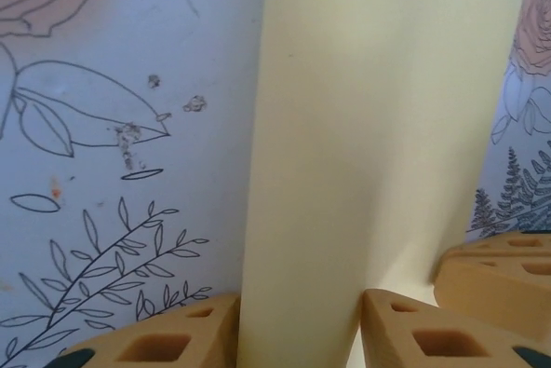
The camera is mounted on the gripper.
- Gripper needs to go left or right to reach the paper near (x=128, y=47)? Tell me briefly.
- To line up with the paper near (x=128, y=47), the gripper must shift left.
